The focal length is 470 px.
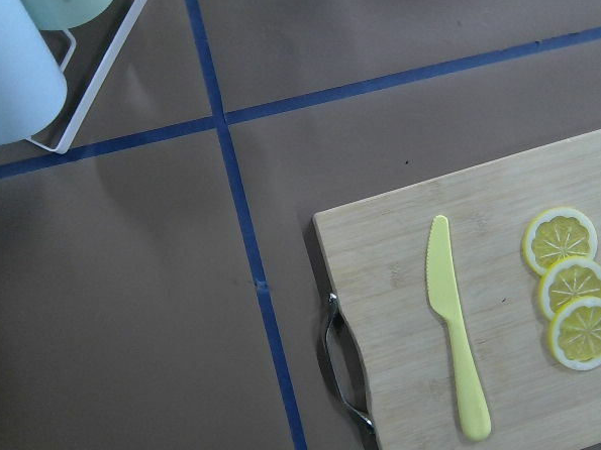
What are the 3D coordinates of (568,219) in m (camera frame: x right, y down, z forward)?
(0.210, -0.004, 0.364)

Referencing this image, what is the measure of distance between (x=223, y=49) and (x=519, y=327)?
0.32 meters

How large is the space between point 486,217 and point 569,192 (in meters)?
0.07

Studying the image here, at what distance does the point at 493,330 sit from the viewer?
14.35 inches

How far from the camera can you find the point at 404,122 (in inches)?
14.82

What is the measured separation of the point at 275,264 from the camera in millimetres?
371

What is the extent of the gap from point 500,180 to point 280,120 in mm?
179

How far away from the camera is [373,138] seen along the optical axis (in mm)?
375

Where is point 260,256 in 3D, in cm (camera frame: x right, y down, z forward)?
(-3.2, 2.5, 37.0)

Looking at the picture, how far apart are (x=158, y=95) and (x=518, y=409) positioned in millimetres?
376

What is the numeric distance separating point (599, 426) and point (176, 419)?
1.104 feet

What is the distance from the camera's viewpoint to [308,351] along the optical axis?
370 millimetres

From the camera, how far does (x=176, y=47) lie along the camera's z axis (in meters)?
0.37

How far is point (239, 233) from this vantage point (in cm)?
37.0

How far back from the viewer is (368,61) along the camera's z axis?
1.235 feet

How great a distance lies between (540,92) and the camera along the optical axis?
1.250 feet

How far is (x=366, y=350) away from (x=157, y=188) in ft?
0.67

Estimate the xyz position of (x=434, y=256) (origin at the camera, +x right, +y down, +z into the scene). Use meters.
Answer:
(0.104, 0.025, 0.362)
